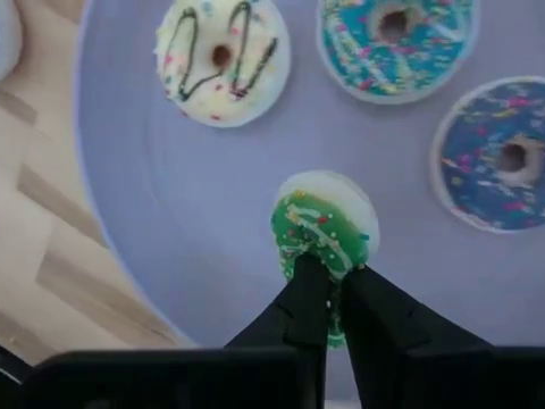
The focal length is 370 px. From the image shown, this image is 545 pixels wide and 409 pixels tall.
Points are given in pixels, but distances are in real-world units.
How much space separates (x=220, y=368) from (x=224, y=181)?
0.116 metres

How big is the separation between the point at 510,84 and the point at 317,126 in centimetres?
6.2

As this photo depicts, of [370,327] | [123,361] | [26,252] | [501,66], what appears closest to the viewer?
[123,361]

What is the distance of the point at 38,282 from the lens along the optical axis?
0.203 metres

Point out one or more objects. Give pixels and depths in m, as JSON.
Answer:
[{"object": "round lilac plate", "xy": [137, 238], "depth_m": 0.154}]

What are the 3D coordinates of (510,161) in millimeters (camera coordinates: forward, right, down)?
(109, 73, -13)

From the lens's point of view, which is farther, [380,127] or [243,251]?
[243,251]

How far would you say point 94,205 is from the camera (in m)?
0.149

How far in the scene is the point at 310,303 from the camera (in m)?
0.075

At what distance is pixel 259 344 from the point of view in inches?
2.34

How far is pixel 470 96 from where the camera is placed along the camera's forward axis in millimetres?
109

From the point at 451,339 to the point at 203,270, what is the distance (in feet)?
0.368

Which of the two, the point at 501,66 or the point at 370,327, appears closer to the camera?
the point at 370,327

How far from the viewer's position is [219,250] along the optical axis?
0.155 metres

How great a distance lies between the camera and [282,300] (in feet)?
0.251

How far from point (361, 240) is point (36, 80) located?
0.165 metres

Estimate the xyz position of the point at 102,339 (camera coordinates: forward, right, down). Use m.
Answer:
(0.199, -0.088, 0.070)

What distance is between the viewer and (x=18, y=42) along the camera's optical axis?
16.5 cm
